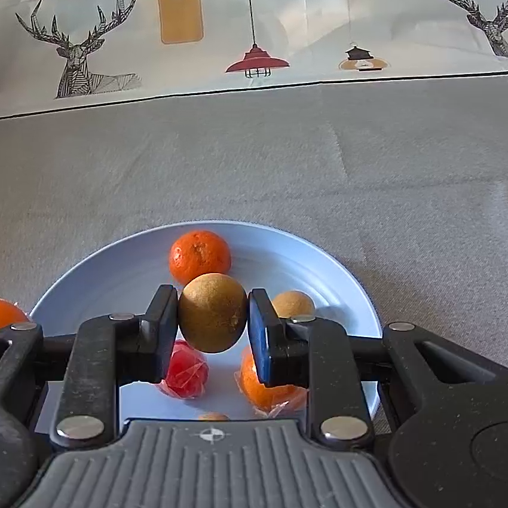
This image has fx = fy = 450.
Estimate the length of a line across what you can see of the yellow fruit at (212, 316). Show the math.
Real size ≈ 2.5 cm
Endpoints: (212, 273), (212, 352)
Size in pixels = 352 − 273 = 79 px
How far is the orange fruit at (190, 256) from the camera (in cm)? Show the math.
Real size ≈ 3.8 cm
Endpoints: (169, 263), (228, 246)
Size in pixels = √((228 − 169)² + (263 − 246)²) = 61 px
Depth = focal length × real size ÷ size in pixels = 450 × 3.8 ÷ 61 = 28.0 cm
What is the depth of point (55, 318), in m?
0.256
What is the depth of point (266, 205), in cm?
34.8
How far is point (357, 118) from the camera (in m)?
0.438
